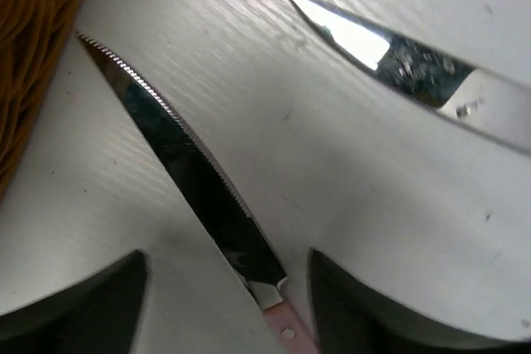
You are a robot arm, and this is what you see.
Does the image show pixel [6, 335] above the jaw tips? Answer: no
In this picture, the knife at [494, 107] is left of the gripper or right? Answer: right
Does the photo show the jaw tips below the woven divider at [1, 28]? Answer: yes
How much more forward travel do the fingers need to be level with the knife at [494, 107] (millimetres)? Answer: roughly 25 millimetres
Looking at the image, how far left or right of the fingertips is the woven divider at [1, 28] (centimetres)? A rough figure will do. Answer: left by 5 centimetres
